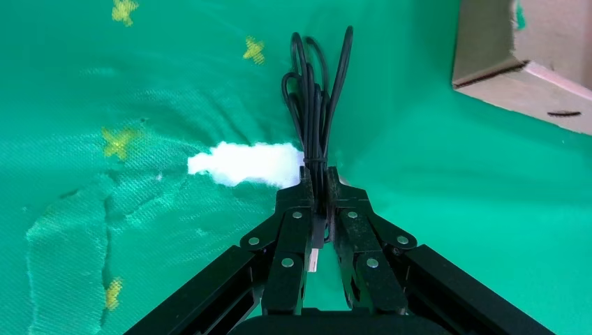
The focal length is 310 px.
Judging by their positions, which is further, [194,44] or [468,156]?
[468,156]

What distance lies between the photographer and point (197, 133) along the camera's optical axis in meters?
0.161

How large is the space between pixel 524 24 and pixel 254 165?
0.793ft

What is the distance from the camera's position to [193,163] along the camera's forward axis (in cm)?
16.0

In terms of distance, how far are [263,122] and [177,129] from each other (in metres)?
0.046

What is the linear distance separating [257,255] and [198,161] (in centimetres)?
8.3

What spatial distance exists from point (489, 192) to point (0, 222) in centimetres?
29.1

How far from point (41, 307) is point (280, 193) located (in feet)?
0.398

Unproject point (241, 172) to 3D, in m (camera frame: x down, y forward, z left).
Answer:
(0.001, 0.168, 0.031)

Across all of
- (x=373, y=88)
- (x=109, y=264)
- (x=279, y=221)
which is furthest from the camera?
(x=373, y=88)

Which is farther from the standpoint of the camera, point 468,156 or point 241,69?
point 468,156

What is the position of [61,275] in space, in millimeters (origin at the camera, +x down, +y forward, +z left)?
(49, 140, 110)

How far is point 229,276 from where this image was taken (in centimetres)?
8.4

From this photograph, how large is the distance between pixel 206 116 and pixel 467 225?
0.193m

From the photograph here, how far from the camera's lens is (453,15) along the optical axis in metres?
0.220

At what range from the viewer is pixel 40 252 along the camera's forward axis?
138mm

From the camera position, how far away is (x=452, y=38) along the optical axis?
8.61 inches

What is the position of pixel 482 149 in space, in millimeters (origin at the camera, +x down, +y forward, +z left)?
(-16, 225, -138)

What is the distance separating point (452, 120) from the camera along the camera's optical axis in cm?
21.7

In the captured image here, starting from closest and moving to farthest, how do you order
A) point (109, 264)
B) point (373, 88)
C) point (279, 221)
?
point (279, 221), point (109, 264), point (373, 88)

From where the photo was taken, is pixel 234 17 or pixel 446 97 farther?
pixel 446 97

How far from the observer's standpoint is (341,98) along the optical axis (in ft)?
0.619

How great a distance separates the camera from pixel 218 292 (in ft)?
0.259
